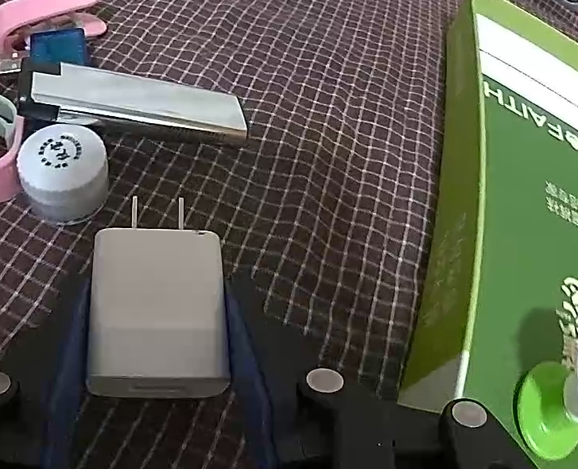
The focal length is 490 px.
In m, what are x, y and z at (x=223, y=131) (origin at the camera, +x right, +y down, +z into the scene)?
(-0.020, -0.031, 0.145)

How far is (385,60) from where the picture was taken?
0.20 m

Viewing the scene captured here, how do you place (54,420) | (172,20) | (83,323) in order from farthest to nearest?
(172,20) → (83,323) → (54,420)

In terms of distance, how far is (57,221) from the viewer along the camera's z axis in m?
0.12

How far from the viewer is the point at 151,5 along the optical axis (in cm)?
18.3

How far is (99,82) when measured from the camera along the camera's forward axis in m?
0.13

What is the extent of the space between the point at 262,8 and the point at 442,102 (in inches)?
3.46

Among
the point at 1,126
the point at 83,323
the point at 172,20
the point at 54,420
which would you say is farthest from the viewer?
the point at 172,20

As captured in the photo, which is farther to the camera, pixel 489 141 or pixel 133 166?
pixel 489 141

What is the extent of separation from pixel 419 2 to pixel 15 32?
0.21m

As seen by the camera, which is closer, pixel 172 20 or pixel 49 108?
pixel 49 108

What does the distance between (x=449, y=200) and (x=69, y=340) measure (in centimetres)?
11.6

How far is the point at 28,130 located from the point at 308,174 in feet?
0.28

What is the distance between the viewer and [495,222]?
0.16 metres

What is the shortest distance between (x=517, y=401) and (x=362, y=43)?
155 millimetres

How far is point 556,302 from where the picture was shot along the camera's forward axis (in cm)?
15.2

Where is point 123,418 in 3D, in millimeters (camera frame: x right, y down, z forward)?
(-35, 43, 101)

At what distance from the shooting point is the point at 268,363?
87 millimetres

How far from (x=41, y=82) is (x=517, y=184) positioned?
0.558 feet

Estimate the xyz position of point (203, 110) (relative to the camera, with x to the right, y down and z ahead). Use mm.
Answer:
(-25, -37, 143)

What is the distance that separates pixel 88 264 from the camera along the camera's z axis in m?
0.12

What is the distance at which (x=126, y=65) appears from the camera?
16.1 cm

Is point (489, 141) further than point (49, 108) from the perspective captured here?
Yes
